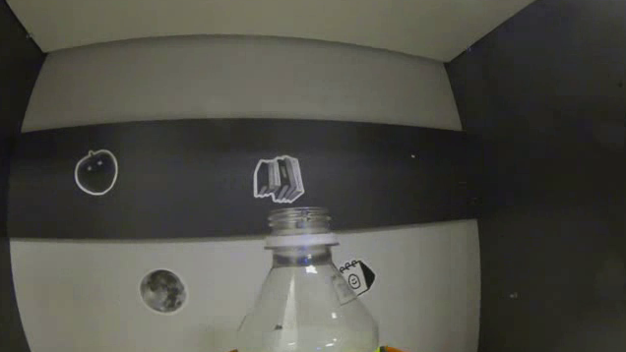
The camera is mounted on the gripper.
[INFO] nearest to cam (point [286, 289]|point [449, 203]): point [286, 289]
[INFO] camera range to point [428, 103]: 333 millimetres
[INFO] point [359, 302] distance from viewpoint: 118 millimetres
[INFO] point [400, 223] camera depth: 284 millimetres
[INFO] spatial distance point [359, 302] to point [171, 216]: 180 millimetres
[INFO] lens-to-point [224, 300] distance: 230 millimetres
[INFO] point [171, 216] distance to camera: 235 millimetres
